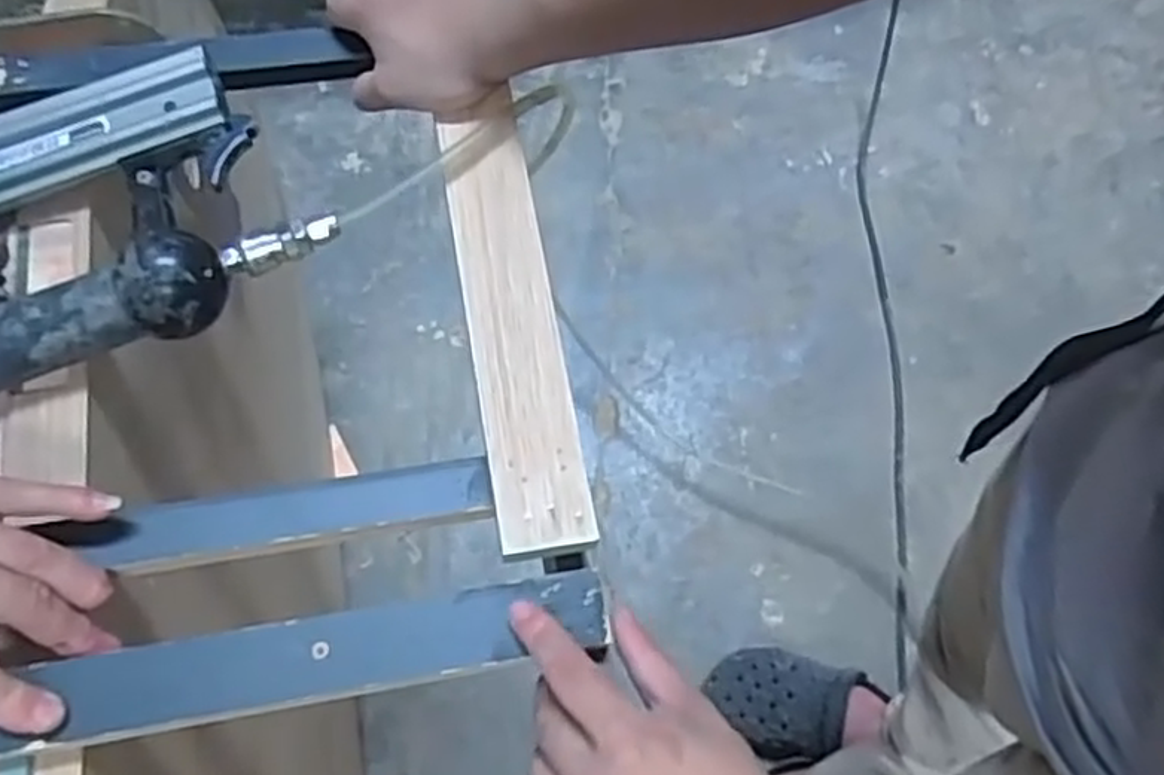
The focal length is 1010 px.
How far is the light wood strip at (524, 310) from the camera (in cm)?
50.5
